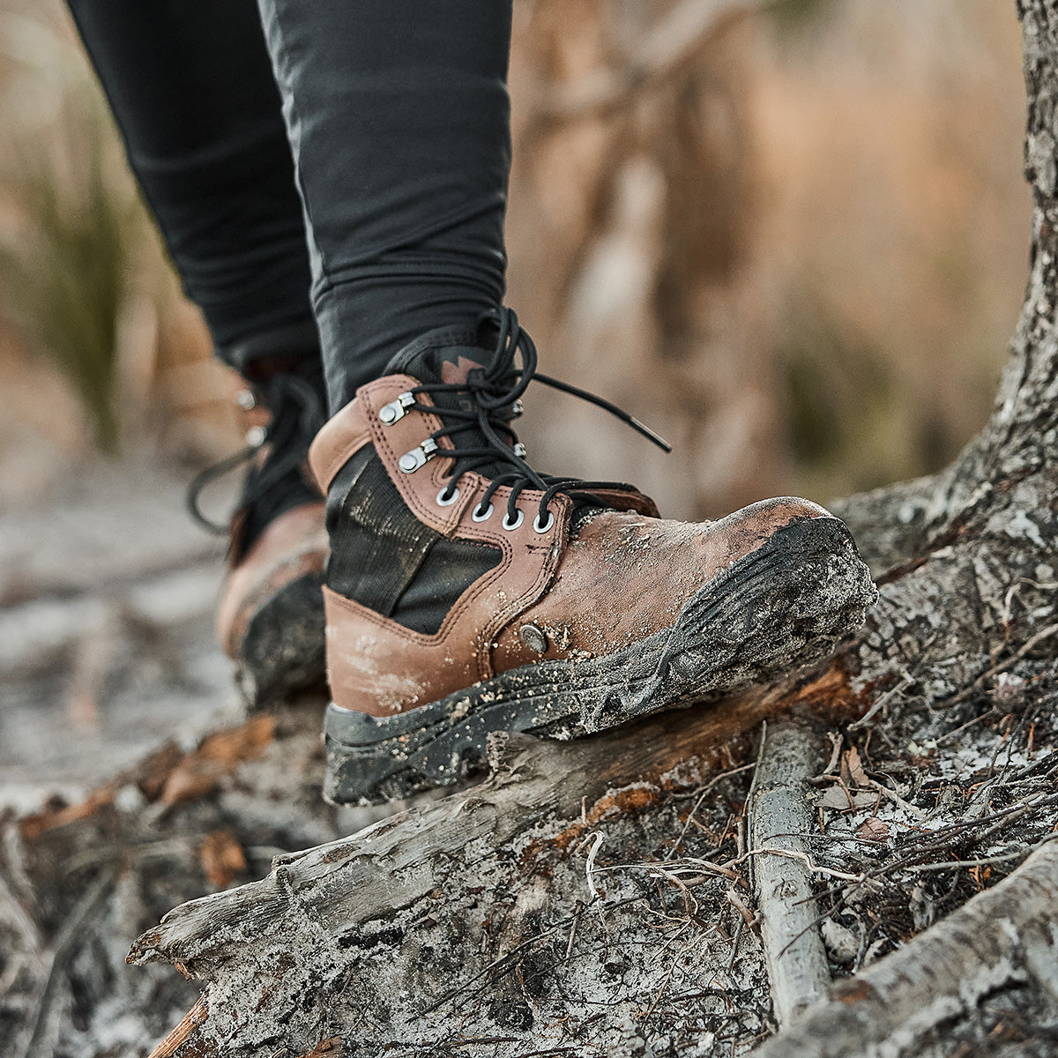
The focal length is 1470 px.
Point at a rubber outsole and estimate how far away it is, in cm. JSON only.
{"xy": [620, 682], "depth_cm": 65.9}
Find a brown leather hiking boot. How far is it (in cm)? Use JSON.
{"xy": [533, 581], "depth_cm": 69.0}
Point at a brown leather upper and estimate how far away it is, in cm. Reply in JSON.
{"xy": [529, 575], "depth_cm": 69.2}
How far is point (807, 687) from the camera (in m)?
0.711
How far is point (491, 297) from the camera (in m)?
0.729
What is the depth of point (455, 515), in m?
0.706
